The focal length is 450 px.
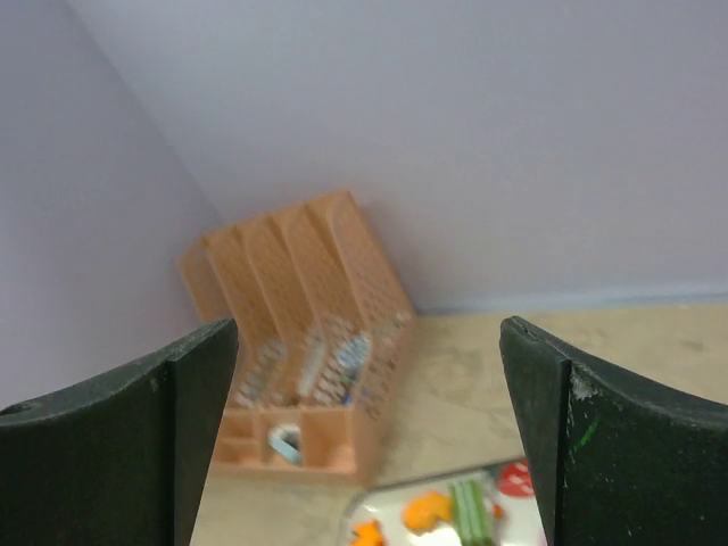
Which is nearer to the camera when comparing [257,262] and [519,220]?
[519,220]

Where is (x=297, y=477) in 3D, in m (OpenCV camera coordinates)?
(-0.105, 0.280, 0.628)

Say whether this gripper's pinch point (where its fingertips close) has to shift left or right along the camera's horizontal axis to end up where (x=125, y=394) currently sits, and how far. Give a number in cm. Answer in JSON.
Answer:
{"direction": "left", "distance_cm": 4.6}

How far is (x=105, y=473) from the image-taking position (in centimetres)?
7.6

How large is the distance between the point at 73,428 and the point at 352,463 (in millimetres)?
596

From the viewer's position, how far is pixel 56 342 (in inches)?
24.75

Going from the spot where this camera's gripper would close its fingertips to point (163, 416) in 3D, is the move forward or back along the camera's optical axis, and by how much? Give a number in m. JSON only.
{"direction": "back", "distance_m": 0.053}

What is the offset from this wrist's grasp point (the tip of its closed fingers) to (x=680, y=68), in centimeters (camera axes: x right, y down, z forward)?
(31.5, -22.9, 29.8)

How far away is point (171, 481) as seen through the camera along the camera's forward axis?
0.330ft

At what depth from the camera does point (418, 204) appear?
0.684m

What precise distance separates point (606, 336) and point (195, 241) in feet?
2.249

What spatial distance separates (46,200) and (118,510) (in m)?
0.712

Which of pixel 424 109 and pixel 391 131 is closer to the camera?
pixel 424 109

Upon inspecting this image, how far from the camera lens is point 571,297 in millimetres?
666

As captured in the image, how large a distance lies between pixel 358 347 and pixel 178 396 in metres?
0.593

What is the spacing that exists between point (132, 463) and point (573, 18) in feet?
1.785

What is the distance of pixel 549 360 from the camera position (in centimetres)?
10.9

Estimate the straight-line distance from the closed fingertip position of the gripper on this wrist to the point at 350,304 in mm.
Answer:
632

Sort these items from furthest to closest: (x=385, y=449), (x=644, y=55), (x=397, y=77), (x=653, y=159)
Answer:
(x=385, y=449)
(x=397, y=77)
(x=653, y=159)
(x=644, y=55)

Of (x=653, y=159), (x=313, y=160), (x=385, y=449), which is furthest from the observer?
(x=313, y=160)

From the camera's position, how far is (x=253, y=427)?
0.687 m

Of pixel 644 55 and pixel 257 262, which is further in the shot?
pixel 257 262

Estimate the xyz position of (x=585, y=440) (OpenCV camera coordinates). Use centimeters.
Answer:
(4.4, 3.3, 9.1)

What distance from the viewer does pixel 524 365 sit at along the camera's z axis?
0.416 feet

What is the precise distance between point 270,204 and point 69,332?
374 mm

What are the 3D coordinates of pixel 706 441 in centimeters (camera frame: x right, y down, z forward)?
(4.4, 2.2, 5.8)

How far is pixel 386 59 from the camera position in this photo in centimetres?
56.2
